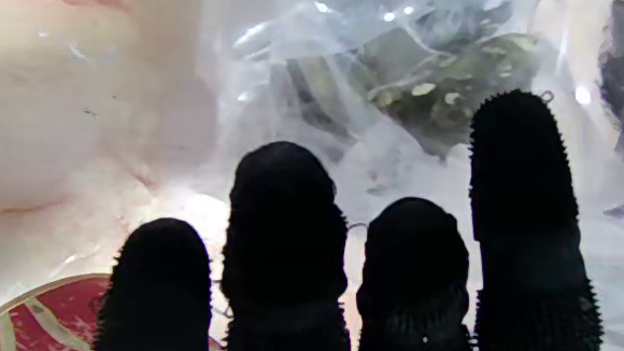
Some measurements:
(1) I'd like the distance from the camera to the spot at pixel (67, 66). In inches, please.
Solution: Somewhere near 7.8 in.
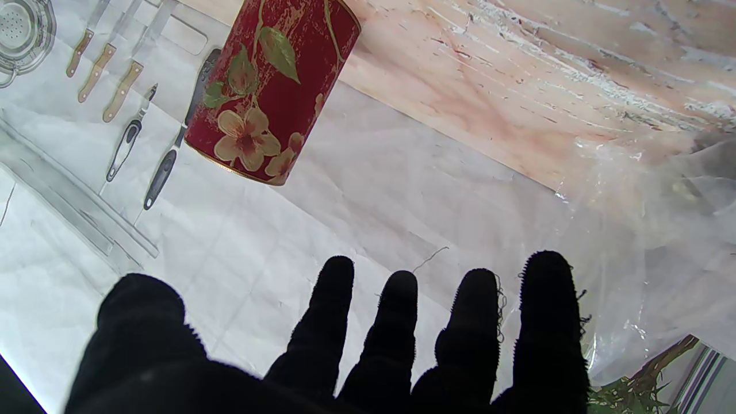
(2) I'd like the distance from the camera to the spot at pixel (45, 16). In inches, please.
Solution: Somewhere near 28.4 in.
